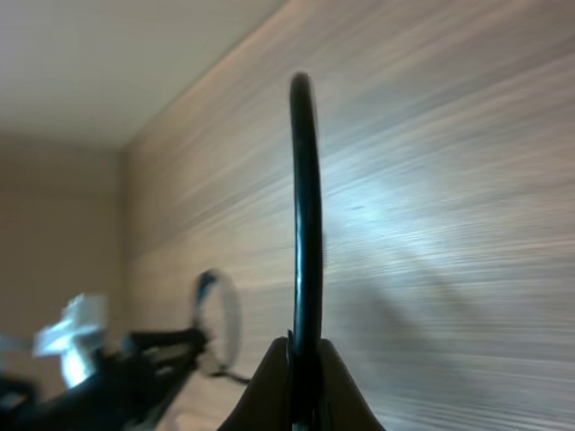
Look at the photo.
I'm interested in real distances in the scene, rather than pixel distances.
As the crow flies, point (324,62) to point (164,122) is 17 in.
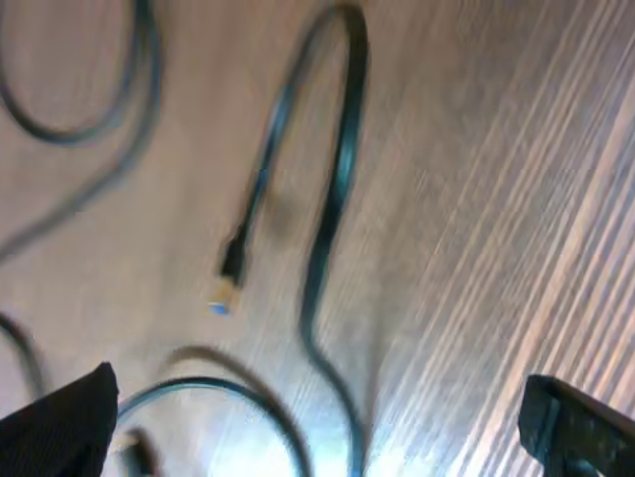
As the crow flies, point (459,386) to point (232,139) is 6 in.
